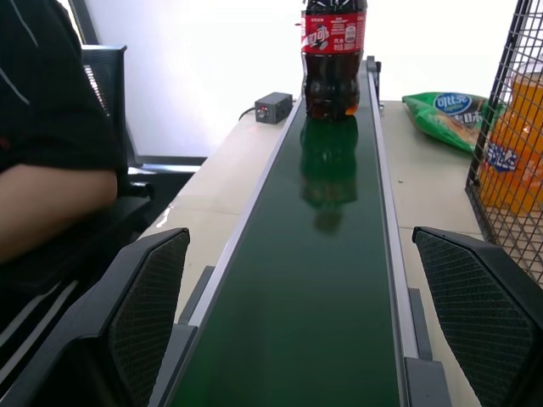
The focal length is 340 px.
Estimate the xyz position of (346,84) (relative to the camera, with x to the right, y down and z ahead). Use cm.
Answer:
(7.1, -11.5, 31.6)

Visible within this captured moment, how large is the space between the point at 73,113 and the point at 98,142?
45 mm

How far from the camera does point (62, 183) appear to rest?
1.345ft

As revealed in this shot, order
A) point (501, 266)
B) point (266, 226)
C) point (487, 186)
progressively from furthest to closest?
point (487, 186), point (266, 226), point (501, 266)

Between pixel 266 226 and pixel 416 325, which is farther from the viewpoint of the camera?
pixel 266 226

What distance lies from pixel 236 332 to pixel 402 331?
0.069 m

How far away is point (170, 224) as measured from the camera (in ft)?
1.125

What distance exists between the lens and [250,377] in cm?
12.4

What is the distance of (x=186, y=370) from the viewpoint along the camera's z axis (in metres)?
0.127

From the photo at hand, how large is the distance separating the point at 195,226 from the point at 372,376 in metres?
0.244

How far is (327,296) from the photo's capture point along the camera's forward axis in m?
0.155

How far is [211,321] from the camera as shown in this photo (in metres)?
0.146

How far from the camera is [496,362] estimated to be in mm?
65

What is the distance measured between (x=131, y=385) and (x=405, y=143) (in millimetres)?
450

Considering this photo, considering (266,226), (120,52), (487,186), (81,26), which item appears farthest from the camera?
(81,26)

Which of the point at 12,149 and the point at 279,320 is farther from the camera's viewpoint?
the point at 12,149

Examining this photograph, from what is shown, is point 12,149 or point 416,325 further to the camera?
point 12,149

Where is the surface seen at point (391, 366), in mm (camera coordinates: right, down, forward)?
(45, 61, 125)

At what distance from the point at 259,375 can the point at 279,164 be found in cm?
17.3

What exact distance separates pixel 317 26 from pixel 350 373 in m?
0.274

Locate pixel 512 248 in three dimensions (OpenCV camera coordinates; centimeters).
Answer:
(19.2, 3.5, 26.3)

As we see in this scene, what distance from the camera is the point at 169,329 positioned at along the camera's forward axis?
0.270 ft

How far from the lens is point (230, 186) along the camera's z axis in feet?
1.294
